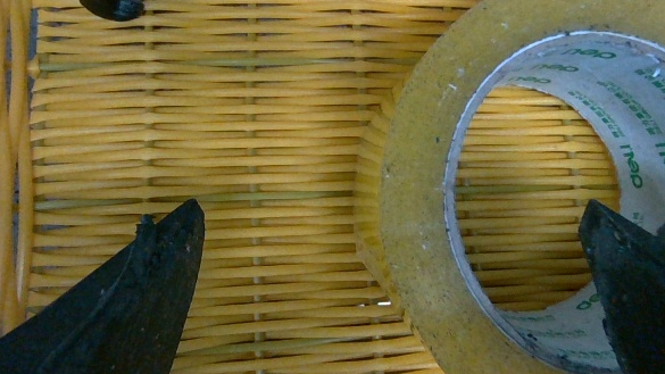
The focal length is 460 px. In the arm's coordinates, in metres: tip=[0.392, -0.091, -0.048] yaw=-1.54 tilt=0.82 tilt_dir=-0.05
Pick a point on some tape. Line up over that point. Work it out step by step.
Tape: pixel (421, 184)
Going straight down, the gripper lands at: (391, 216)
Offset right in the image ≈ 0.006 m
Offset up in the image ≈ 0.007 m
Image right, in the arm's axes = (cos(yaw), sin(yaw)) = (cos(-1.54), sin(-1.54)) = (0.031, -1.000)
Image up, in the arm's axes = (-sin(yaw), cos(yaw)) = (1.000, 0.031)
Move = offset right * image right + offset up * image up = 0.006 * (0.031, -1.000) + 0.007 * (1.000, 0.031) = (0.007, -0.006) m
New position = tip + move = (0.392, -0.091) + (0.007, -0.006) = (0.399, -0.097) m
Distance to move = sqrt(0.007^2 + (-0.006)^2) = 0.009 m
Lined up before the move (within 0.02 m)? 0.009 < 0.02, so yes
